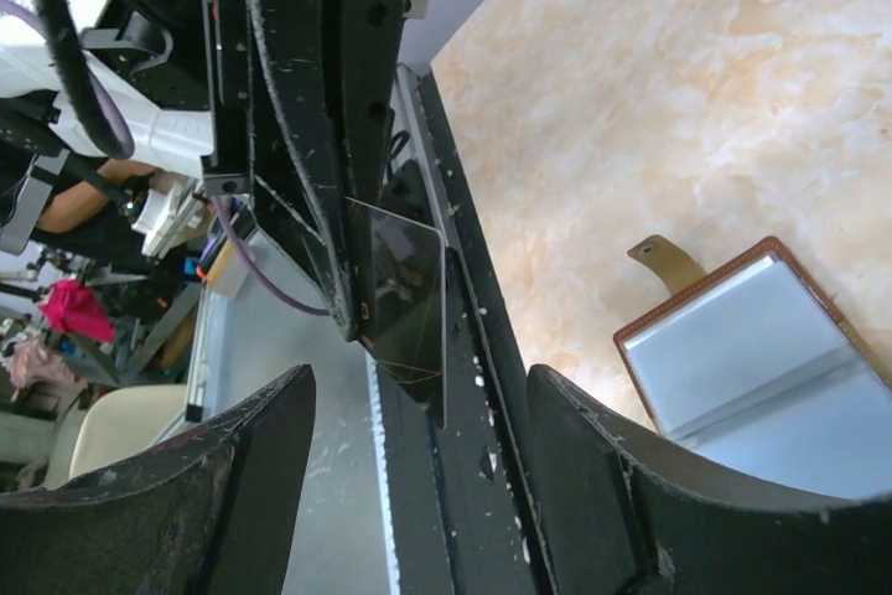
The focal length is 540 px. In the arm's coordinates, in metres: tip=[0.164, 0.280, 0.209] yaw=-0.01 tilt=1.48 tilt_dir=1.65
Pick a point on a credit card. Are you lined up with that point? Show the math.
Credit card: at (405, 311)
Where the gripper would land if it went straight down: (700, 494)
Error right in the image ≈ -0.009 m
Error up in the image ≈ 0.025 m
Image right, in the arm's axes = (cos(yaw), sin(yaw)) = (cos(-0.01), sin(-0.01)) = (1.000, -0.010)
Image up, in the arm's axes = (-sin(yaw), cos(yaw)) = (0.010, 1.000)
Move = error right × image right + error up × image up = -0.009 × (1.000, -0.010) + 0.025 × (0.010, 1.000) = (-0.009, 0.025) m
Target = tip + move = (0.164, 0.280) + (-0.009, 0.025) = (0.155, 0.305) m
Length of the move = √((-0.009)² + 0.025²) = 0.027 m
Lined up (within 0.02 m)? 0.027 ≥ 0.02, so no
